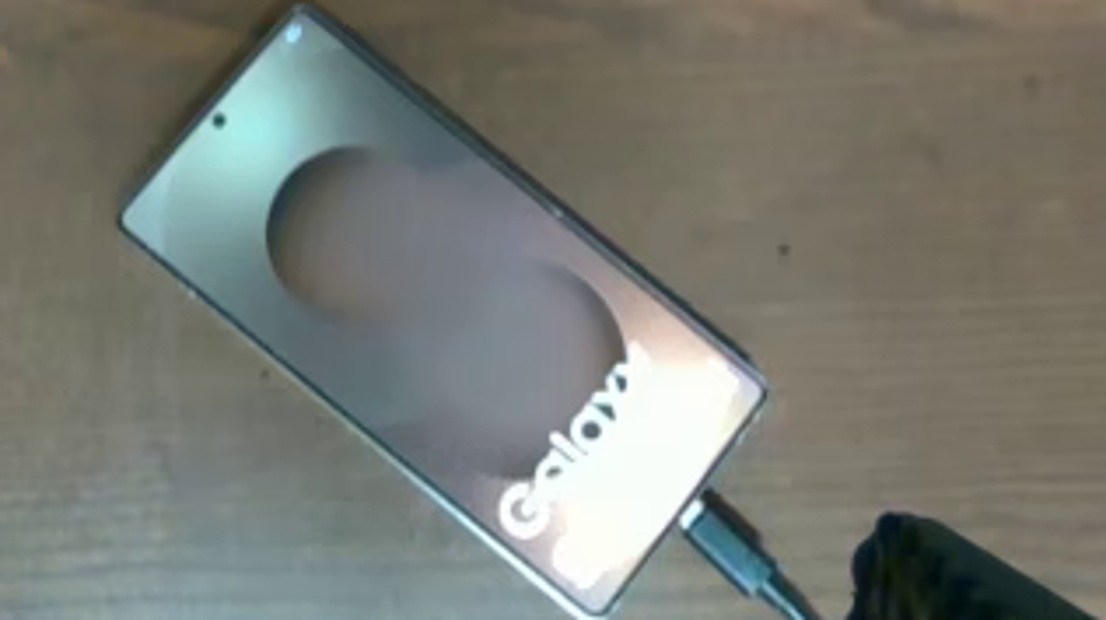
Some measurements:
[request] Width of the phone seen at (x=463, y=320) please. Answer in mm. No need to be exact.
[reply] 78
